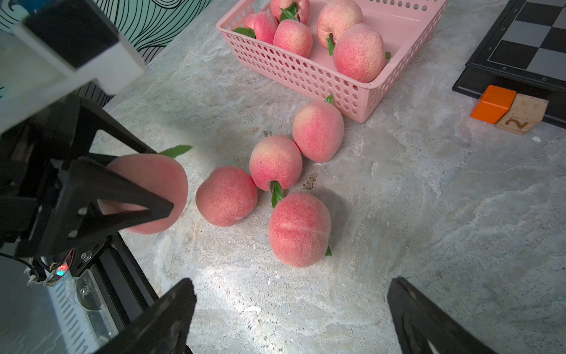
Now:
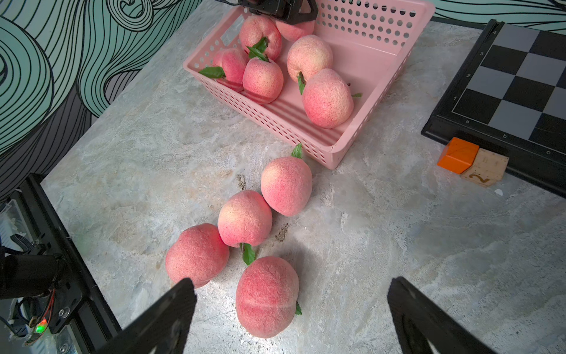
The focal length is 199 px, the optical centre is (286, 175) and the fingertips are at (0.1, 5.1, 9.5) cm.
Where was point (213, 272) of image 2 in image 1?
[244, 209]
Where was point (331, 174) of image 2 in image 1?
[360, 127]
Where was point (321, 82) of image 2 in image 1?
[356, 32]
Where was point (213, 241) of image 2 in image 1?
[245, 179]
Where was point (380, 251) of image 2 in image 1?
[413, 195]
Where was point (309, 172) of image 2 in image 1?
[341, 119]
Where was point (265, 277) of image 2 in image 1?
[301, 203]
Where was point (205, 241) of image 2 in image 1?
[237, 177]
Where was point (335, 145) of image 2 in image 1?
[372, 82]
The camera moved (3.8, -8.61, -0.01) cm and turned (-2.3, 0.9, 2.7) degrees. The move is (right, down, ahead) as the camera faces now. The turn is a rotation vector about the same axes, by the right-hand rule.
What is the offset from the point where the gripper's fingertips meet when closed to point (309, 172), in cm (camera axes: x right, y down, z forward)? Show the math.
Same point in image 1: (341, 119)
Lens distortion: small
Corrected for the turn = (341, 119) rotated by (2.3, -0.9, -2.7) degrees = (335, 108)
Shift in y = 108 − 172 = -64 px
Pixels from centre = 108 − 175 = -67 px
Depth = (focal length × move down − pixels from centre × move ahead) / shift = (199 × (-8.61) − (-67) × (-0.01)) / (-64) = (-1713.39 − 0.67) / (-64) = -1714.06 / (-64) = 26.8 cm
Right of the camera = (x − centre x) × depth / focal length = (309 − 286) × 26.8 / 199 = 3.1 cm
Down from the camera = (y − centre y) × depth / focal length = (172 − 175) × 26.8 / 199 = -0.4 cm
From the fingertips = (right, down, depth) − fingertips = (3.1, -0.4, 26.8) − (0.1, 5.1, 9.5) = (3.0, -5.5, 17.3) cm
Between the fingers? no
